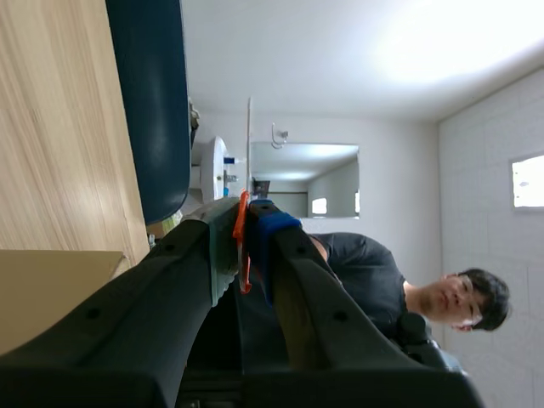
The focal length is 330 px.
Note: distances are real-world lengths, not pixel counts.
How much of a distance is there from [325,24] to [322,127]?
1.25 meters

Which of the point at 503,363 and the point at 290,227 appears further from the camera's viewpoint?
the point at 503,363

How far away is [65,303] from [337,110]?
2633 millimetres

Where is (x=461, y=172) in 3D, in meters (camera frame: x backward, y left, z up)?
(-2.496, -1.397, 0.220)

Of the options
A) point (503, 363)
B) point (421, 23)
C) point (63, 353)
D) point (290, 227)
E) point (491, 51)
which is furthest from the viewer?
point (503, 363)

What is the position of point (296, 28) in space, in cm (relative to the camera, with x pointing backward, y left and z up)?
(-155.9, -9.0, 81.9)

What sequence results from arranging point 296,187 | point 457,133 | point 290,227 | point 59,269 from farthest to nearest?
point 296,187 → point 457,133 → point 59,269 → point 290,227

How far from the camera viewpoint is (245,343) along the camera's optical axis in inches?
42.82

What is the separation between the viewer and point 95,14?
37.2 centimetres

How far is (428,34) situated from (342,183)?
1574 millimetres

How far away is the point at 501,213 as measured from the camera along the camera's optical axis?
2099mm

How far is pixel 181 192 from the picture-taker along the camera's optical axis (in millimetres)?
614

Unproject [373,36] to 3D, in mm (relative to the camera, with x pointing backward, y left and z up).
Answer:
(-1615, -472, 808)

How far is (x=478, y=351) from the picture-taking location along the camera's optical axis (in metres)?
2.28

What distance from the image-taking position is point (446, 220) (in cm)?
267.6

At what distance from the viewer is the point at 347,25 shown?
5.034ft

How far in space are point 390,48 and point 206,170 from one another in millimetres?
1403

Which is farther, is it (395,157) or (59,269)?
(395,157)

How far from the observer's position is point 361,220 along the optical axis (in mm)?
2738

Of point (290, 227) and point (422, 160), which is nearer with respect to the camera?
point (290, 227)

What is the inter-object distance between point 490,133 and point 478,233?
0.69 meters

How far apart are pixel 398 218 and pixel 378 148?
60.7 centimetres

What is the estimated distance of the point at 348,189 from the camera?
290.9 centimetres
